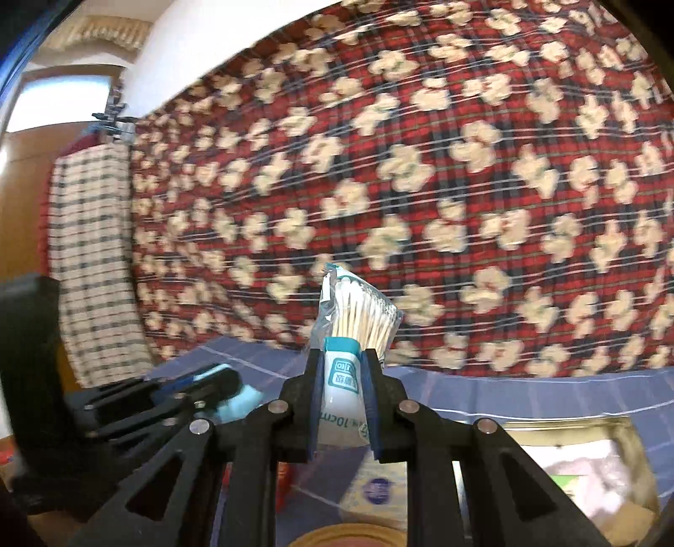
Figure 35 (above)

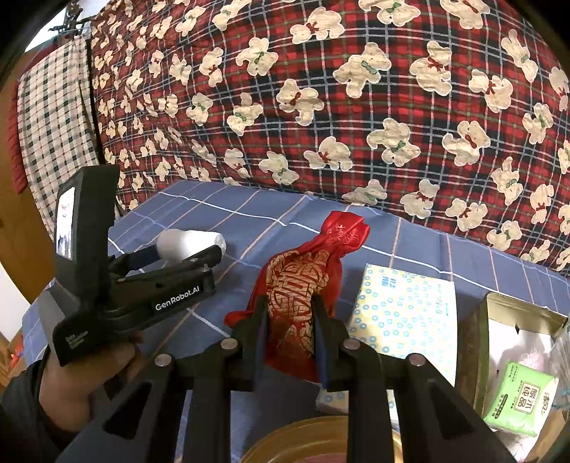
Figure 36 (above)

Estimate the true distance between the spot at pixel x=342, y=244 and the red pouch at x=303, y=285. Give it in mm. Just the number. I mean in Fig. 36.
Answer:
43
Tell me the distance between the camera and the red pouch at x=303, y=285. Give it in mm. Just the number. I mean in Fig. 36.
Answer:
115
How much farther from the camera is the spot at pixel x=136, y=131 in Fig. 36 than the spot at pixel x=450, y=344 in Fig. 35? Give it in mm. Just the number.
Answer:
122
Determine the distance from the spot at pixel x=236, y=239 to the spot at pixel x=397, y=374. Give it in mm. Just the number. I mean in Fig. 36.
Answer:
276
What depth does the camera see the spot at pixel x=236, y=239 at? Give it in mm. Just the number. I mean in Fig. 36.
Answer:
308
